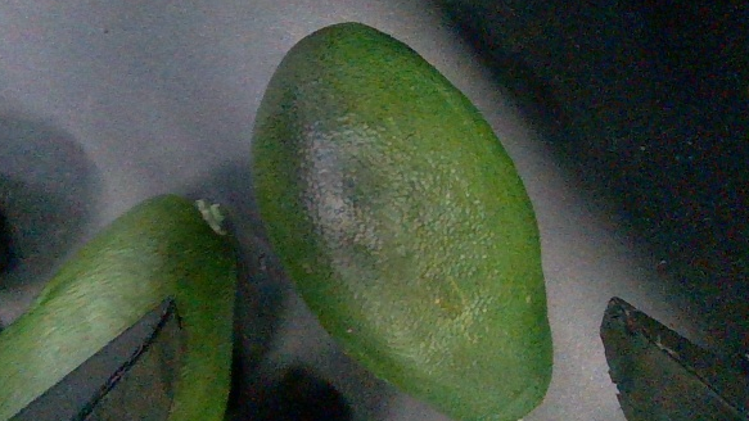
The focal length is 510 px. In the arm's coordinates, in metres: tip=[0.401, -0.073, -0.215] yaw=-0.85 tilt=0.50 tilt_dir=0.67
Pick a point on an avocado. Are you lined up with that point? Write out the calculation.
Avocado: pixel (396, 206)
Going straight down, the gripper lands at: (378, 313)
Gap right in the image ≈ 0.001 m
Gap up in the image ≈ 0.021 m
Image right, in the arm's axes = (cos(yaw), sin(yaw)) = (cos(-0.85), sin(-0.85)) = (0.660, -0.751)
Image up, in the arm's axes = (-sin(yaw), cos(yaw)) = (0.751, 0.660)
Move = gap right × image right + gap up × image up = 0.001 × (0.660, -0.751) + 0.021 × (0.751, 0.660) = (0.016, 0.013) m
Goal = tip + move = (0.401, -0.073) + (0.016, 0.013) = (0.417, -0.060) m
Length of the move = √(0.016² + 0.013²) = 0.021 m
Lined up (within 0.02 m)? 0.021 ≥ 0.02, so no
